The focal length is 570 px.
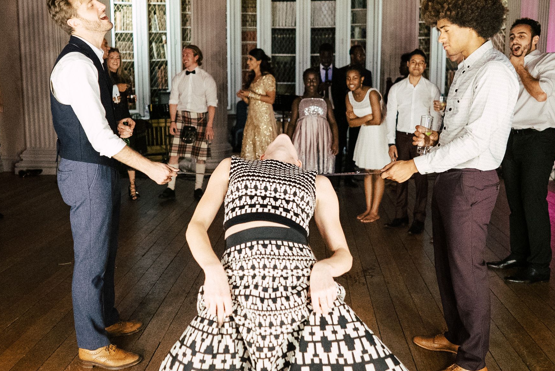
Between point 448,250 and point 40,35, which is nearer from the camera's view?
point 448,250

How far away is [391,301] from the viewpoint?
3.55 m

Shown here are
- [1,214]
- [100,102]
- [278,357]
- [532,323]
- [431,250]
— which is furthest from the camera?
[1,214]

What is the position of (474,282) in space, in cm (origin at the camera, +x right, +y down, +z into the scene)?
(85, 42, 246)

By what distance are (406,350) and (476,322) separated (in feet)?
1.79

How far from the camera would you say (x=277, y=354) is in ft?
5.62

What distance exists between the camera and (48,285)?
12.5ft

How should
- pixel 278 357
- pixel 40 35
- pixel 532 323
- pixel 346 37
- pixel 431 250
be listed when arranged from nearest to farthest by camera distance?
pixel 278 357 < pixel 532 323 < pixel 431 250 < pixel 40 35 < pixel 346 37

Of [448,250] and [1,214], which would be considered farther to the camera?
[1,214]

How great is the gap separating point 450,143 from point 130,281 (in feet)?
8.04

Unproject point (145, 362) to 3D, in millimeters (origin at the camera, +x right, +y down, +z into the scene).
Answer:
(-638, 855, 2781)

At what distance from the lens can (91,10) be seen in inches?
99.6

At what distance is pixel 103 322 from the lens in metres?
2.69

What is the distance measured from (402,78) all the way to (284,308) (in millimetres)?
5387

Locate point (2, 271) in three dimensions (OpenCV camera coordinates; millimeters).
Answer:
(-1954, 610, 4087)

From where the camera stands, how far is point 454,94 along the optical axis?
8.23 feet

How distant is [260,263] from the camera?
69.6 inches

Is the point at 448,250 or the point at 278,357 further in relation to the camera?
the point at 448,250

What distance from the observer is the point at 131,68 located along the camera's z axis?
34.9 ft

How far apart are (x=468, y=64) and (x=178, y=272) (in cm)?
251

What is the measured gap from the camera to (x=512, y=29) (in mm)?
3747

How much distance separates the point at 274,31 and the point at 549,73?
7.96 metres

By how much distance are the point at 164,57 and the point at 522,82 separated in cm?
828
